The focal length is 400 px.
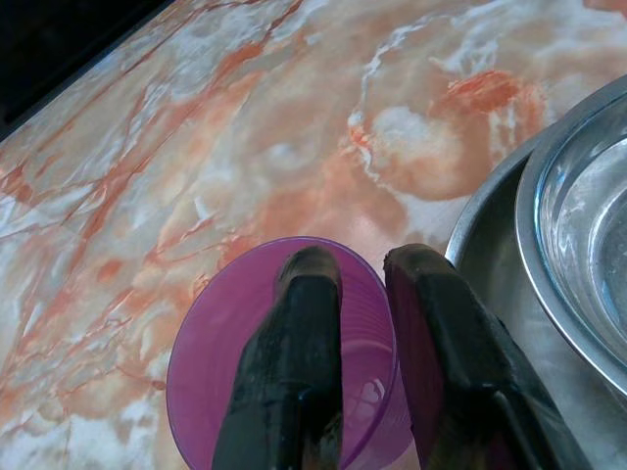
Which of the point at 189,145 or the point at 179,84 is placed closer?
the point at 189,145

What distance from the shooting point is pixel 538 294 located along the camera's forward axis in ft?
0.398

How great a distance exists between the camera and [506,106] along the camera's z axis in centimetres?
23.4

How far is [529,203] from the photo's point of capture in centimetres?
14.1

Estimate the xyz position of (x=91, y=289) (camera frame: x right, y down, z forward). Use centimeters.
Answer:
(-17.9, 4.4, 31.3)

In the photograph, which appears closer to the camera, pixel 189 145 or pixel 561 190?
pixel 561 190

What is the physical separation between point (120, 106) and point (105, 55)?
0.771ft

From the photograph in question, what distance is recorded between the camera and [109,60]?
24.69 inches

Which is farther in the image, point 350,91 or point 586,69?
point 350,91

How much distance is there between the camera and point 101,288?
1.011ft

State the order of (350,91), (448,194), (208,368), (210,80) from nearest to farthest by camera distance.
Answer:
(208,368), (448,194), (350,91), (210,80)

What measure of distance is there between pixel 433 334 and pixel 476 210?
12.2 cm

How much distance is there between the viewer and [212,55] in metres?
0.461

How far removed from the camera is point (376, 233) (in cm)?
22.3

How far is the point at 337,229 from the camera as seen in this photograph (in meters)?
0.237

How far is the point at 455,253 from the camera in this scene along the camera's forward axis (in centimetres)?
16.7

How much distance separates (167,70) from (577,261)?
19.83 inches

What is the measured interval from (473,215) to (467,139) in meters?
0.080

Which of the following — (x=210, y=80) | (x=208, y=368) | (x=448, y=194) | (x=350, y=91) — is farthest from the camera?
(x=210, y=80)

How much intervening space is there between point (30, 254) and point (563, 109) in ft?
1.523

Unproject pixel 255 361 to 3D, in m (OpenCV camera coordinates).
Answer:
(-0.010, 0.021, 0.063)

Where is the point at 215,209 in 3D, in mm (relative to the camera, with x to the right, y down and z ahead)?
(-77, -19, 301)

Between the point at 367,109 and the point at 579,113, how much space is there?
0.504 ft
